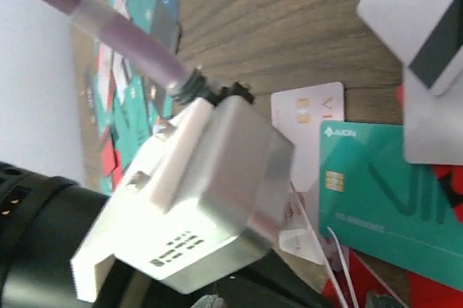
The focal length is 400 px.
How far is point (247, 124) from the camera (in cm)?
10.2
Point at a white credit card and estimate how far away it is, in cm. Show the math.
Pixel: (298, 110)
Edge pixels: (307, 87), (307, 259)
Apparent size = 259 - 87 = 172 px
Physical size ≈ 8.6 cm
Depth = focal length × physical size / apparent size = 400 × 8.6 / 172 = 20.0 cm
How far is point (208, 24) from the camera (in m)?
0.257
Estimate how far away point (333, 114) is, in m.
0.174
